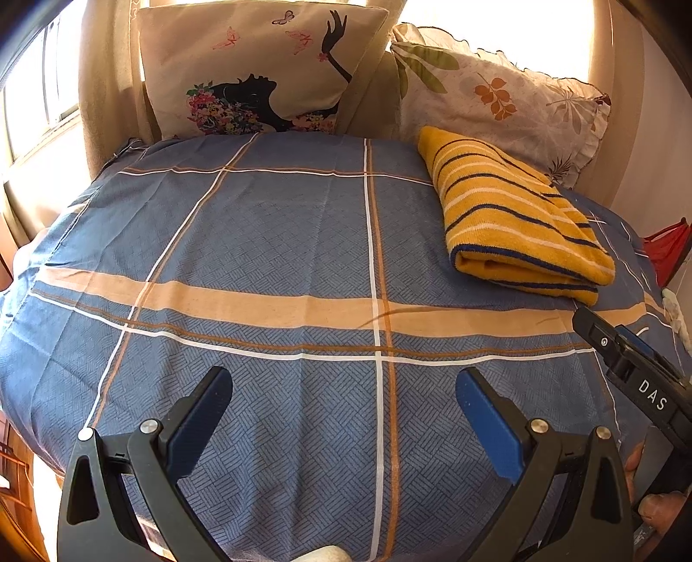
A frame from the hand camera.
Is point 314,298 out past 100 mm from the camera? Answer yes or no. yes
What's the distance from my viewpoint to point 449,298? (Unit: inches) about 7.3 in
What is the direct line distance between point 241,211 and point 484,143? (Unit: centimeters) about 27.9 cm
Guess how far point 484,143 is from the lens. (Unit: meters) about 0.245 m
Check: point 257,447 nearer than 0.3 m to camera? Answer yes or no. yes
